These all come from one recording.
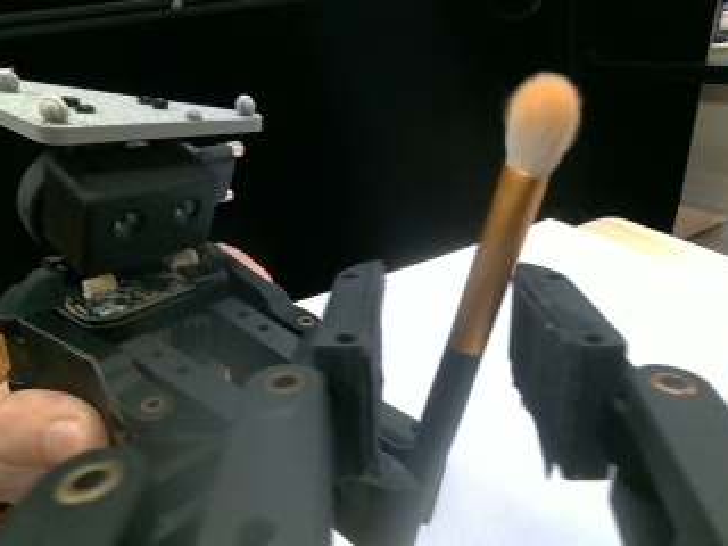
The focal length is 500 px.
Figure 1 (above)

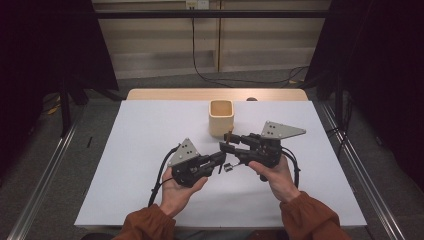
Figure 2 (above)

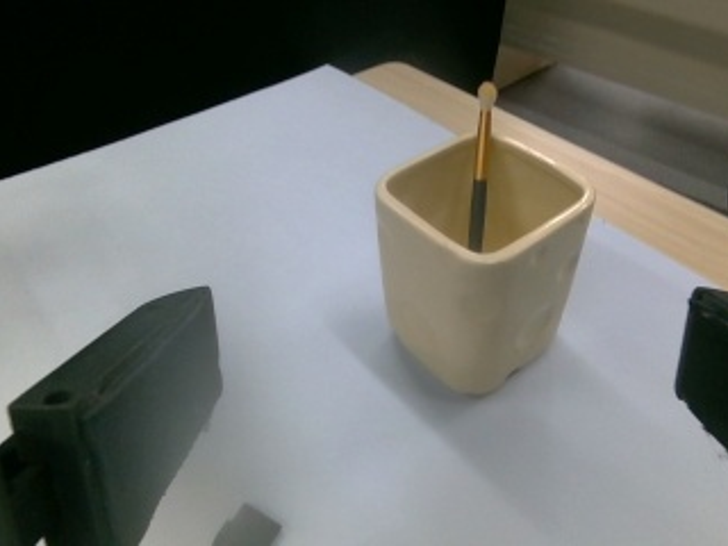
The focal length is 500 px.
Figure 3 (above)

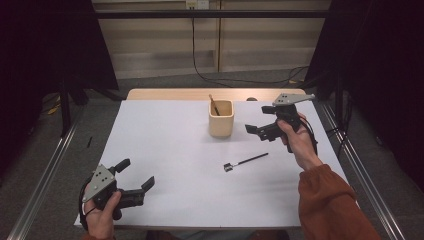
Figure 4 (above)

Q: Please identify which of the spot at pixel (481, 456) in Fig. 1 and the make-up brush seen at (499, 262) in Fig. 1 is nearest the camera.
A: The make-up brush seen at (499, 262) in Fig. 1.
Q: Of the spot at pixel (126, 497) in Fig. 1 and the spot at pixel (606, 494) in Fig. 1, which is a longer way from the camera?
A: The spot at pixel (606, 494) in Fig. 1.
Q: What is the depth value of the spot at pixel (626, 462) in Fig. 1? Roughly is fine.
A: Approximately 0.07 m.
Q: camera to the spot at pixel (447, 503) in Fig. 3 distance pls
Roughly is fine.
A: Approximately 0.24 m.
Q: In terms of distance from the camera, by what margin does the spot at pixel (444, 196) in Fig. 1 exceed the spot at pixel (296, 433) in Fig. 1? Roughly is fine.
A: Approximately 1.38 m.
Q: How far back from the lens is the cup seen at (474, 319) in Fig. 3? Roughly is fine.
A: Approximately 0.22 m.
